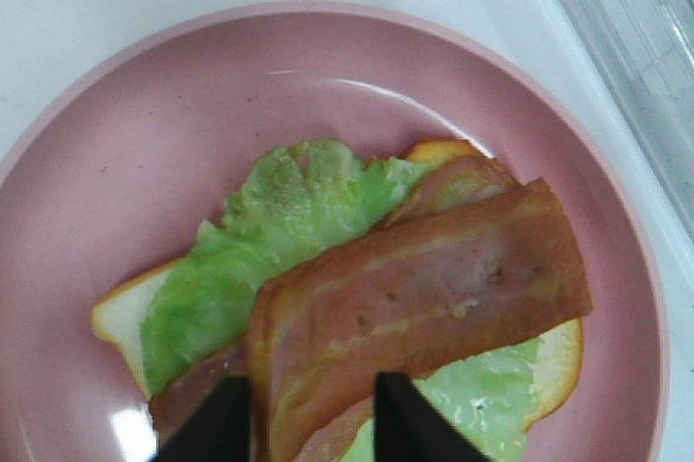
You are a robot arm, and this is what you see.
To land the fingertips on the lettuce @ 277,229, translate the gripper 0.8 cm to the left, 2.1 cm up and 5.8 cm forward.
